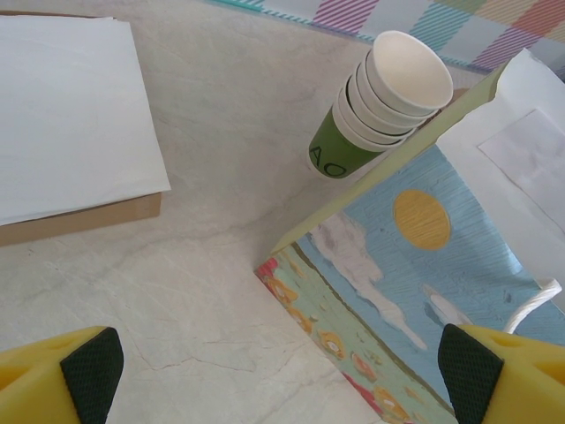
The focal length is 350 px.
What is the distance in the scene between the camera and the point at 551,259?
0.801 ft

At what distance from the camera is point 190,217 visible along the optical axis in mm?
370

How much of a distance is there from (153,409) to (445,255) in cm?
27.5

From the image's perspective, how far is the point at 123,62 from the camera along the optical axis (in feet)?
1.11

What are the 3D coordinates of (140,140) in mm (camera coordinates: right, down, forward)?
(-125, -67, 316)

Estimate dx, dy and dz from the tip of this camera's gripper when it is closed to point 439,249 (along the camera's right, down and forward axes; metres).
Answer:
(0.073, -0.019, 0.065)

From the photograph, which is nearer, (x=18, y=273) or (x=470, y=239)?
(x=470, y=239)

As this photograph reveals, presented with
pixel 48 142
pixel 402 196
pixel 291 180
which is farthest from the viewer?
pixel 291 180

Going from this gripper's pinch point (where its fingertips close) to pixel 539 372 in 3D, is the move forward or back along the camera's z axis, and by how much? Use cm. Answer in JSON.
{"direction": "back", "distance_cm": 2.7}

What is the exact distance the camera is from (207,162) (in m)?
0.40

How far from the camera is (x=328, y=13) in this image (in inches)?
22.07

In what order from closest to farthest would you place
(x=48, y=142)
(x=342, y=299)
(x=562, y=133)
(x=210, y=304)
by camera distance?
(x=562, y=133) < (x=342, y=299) < (x=48, y=142) < (x=210, y=304)

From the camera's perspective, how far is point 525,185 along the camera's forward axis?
0.23 m

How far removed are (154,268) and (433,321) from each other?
0.26m

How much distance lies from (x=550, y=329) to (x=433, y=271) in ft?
0.16

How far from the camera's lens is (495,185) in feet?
0.79

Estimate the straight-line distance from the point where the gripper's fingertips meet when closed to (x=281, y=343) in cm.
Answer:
27.9

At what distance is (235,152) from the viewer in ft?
1.37

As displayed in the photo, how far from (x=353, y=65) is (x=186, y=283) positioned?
42.5 cm

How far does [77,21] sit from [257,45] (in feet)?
0.78

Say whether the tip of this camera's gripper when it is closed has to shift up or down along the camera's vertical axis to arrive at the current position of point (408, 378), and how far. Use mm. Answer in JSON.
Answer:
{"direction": "down", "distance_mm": 88}

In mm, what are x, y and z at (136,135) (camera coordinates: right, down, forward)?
(-130, -71, 317)

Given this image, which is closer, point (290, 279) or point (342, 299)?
point (342, 299)

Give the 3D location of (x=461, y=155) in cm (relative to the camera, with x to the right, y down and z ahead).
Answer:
(12.6, -4.0, 23.5)

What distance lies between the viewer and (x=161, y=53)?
1.429 ft

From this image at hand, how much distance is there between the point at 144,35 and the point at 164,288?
32.0 centimetres
